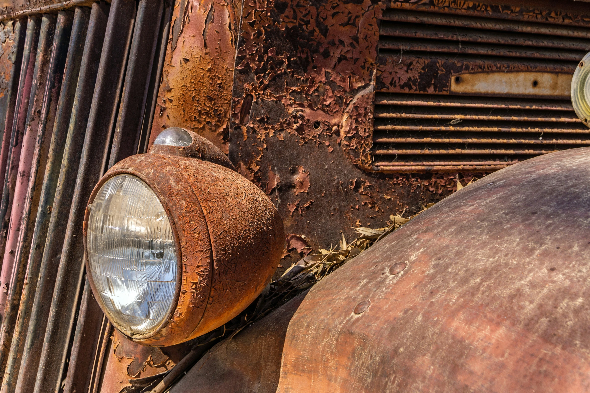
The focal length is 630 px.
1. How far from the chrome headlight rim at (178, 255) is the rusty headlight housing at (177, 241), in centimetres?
About 1.4 cm
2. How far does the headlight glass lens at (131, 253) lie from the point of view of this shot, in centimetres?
About 69.7 cm
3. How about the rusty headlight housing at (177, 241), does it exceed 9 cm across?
Yes
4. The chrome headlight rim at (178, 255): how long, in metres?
About 0.188 m
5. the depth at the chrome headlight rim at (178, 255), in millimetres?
About 657 mm
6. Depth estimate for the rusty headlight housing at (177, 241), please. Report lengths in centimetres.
About 65.6 cm
